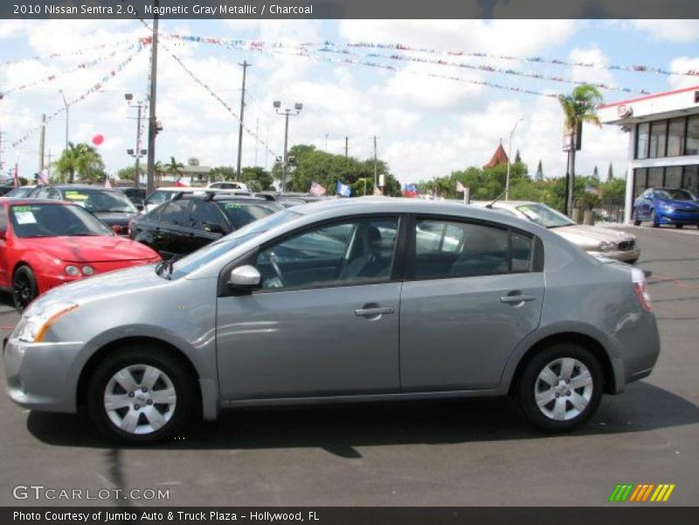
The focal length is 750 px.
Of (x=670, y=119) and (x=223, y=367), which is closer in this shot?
(x=223, y=367)

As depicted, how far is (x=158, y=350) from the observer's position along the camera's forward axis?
4.75 meters

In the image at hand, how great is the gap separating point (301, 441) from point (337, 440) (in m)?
0.25

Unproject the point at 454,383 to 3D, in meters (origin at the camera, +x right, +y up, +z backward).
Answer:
(0.71, -0.81, -5.04)

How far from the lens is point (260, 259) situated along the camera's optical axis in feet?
16.2

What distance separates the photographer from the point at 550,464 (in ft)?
15.3

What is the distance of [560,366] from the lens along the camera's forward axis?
5.16m

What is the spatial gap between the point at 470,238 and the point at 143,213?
10.1 metres

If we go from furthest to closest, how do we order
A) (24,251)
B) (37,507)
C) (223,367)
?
(24,251), (223,367), (37,507)

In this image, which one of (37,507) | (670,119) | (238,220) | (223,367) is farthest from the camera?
(670,119)

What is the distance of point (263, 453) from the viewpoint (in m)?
4.72

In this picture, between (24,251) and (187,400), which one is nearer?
(187,400)

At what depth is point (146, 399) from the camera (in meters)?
4.73

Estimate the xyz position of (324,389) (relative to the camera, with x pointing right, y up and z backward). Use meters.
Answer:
(-0.16, -0.82, -4.86)

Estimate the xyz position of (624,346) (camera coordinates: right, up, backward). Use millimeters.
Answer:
(1923, -584, -5250)

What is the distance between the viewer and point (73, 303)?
15.7ft

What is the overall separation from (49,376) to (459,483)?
260 cm

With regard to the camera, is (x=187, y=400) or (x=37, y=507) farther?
(x=187, y=400)

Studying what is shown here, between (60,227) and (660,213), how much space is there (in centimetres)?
2507

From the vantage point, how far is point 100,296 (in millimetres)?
4793

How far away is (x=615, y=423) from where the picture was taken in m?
5.48

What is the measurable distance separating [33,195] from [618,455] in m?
15.0

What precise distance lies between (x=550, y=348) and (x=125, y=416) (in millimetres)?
2851
